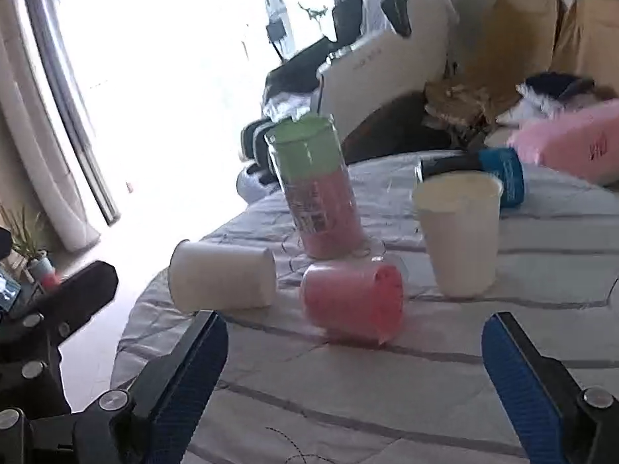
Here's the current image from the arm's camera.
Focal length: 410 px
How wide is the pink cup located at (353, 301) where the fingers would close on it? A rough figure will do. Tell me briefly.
8 centimeters, roughly.
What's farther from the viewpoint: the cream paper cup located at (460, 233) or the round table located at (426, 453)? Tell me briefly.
I think the cream paper cup.
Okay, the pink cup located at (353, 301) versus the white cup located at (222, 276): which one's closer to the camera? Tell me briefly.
The pink cup.
